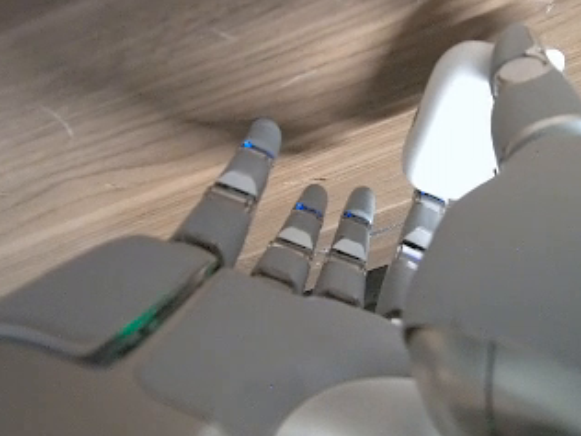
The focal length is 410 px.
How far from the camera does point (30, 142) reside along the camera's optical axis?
175mm

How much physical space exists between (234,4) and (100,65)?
47mm

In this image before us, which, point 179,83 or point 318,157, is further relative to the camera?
point 318,157

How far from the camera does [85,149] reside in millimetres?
186

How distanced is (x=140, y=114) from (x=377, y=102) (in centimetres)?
10.1

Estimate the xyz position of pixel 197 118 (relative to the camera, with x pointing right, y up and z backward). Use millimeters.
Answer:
(-36, 38, -179)

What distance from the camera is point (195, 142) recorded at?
7.73 inches

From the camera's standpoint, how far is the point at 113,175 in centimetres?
21.1

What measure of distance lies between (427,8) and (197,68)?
0.276ft

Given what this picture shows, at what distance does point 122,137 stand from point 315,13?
0.094m

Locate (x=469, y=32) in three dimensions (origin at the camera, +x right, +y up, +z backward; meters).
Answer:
(0.073, 0.070, -0.154)

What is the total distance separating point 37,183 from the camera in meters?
0.203

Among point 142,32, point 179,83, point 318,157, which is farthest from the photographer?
point 318,157

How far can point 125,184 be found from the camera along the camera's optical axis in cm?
22.0

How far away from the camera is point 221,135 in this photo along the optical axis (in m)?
0.194

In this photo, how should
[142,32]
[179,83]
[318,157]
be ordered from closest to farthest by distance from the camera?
[142,32] → [179,83] → [318,157]

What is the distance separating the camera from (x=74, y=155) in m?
0.189

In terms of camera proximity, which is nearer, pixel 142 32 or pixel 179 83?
pixel 142 32

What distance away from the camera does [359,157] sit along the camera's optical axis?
24.7cm

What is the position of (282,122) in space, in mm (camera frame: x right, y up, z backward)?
(-2, 41, -193)

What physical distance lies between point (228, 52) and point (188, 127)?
47mm

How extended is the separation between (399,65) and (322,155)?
7.7 cm
